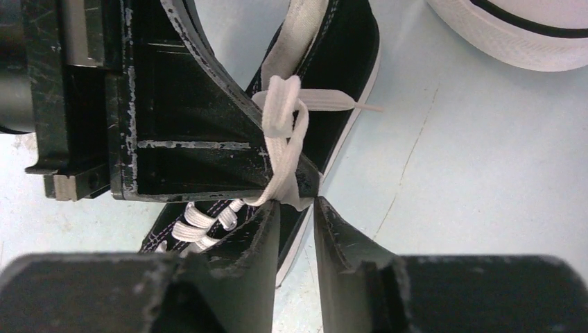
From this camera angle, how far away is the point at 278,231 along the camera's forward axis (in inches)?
6.06

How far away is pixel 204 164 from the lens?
0.418ft

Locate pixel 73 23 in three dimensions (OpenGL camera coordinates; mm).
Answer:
(-70, 45, -92)

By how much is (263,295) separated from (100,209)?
0.199 meters

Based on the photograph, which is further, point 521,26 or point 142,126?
point 521,26

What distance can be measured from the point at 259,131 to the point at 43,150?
7.5 centimetres

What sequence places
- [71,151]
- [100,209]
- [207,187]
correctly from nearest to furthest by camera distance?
[71,151] < [207,187] < [100,209]

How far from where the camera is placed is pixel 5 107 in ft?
0.355

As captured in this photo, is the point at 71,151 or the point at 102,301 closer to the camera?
the point at 102,301

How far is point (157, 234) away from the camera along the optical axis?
185 millimetres

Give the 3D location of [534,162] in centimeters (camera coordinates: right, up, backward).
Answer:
(13.9, 0.2, -17.3)

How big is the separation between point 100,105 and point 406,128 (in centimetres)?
16.1

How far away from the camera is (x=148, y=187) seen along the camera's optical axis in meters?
0.119

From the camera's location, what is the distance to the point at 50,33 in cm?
9.1

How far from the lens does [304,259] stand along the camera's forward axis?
0.669 feet

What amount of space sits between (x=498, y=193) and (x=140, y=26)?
20.3 centimetres

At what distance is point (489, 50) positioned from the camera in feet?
0.533

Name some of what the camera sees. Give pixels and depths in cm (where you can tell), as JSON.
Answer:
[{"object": "knot", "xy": [281, 104], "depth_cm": 11.2}, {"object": "lace strand", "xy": [283, 156]}, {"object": "eyelets", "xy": [230, 227]}]
